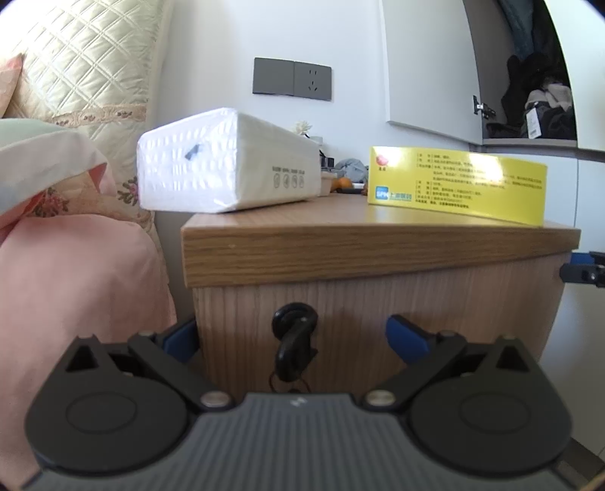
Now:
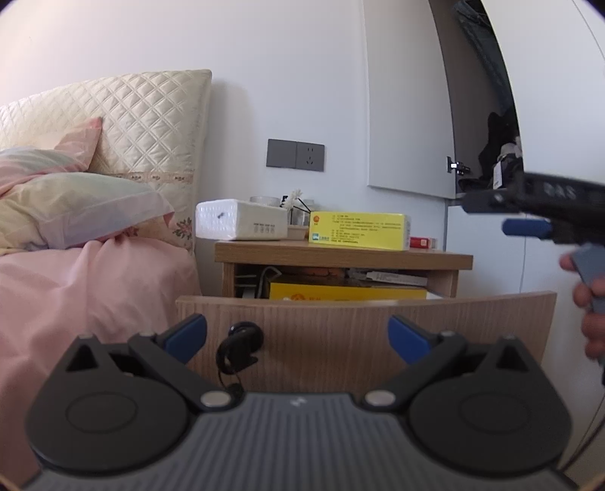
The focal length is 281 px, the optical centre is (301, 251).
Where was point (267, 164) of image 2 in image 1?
[254, 91]
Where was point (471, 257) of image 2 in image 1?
[579, 233]
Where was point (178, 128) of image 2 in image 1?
[124, 43]
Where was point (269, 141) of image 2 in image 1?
[257, 60]
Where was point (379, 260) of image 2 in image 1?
[520, 245]
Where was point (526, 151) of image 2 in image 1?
[579, 102]
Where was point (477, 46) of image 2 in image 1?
out of view
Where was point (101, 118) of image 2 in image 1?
[22, 55]
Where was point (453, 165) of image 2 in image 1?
[479, 106]
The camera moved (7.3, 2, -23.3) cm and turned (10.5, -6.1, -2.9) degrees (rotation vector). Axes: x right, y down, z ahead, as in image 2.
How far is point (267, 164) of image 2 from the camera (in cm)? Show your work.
Same point in image 1: (254, 91)
Lens distortion: too large to triangulate
Depth ~ 78.6 cm
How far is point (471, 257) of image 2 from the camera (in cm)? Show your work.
Same point in image 1: (579, 233)
Lens distortion: too large to triangulate
Depth ~ 40.1 cm
